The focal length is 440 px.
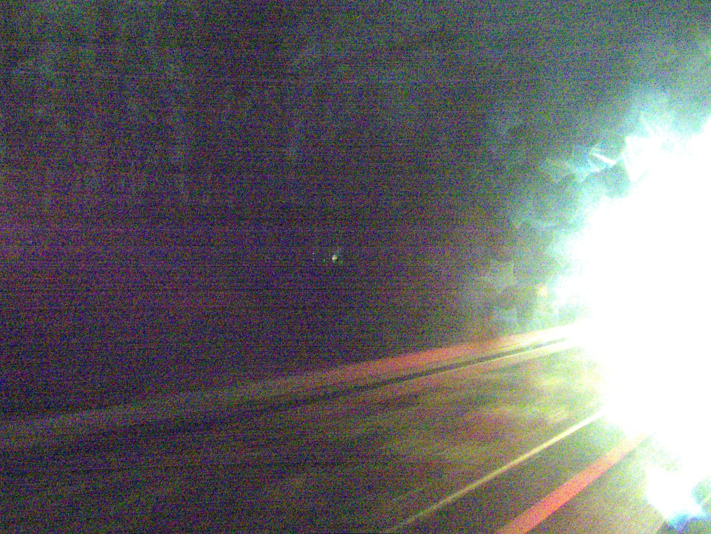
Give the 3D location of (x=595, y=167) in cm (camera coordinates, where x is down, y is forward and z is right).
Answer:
(-1050, 4804, 2636)

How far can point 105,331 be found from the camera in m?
5.64

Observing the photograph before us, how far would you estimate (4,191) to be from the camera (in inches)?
1088

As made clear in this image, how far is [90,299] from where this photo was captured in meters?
5.58

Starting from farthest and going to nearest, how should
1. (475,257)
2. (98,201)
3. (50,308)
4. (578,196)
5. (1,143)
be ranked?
(578,196) > (1,143) > (98,201) > (475,257) > (50,308)

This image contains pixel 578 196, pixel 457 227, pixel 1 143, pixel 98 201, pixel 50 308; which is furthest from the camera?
pixel 578 196

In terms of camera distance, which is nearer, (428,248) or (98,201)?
(428,248)

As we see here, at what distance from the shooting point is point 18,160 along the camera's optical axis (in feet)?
90.7

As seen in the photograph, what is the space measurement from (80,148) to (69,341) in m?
8.37

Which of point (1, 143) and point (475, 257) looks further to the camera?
point (1, 143)

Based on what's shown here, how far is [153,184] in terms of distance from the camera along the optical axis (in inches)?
2080

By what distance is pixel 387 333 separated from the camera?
8.41 meters

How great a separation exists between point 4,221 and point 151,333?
1159 inches

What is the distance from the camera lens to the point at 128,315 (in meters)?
5.86

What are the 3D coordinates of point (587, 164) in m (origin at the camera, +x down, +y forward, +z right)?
(-9.42, 41.91, 22.25)

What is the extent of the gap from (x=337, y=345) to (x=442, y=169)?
17.4 meters

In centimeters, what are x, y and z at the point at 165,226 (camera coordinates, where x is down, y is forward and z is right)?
(-127, 1440, -617)

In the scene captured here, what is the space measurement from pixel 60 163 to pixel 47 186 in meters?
1.06

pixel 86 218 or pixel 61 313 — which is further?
pixel 86 218

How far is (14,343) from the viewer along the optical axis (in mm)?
6202

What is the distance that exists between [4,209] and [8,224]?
0.89 m

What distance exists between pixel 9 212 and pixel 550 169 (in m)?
49.8

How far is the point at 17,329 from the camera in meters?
6.05
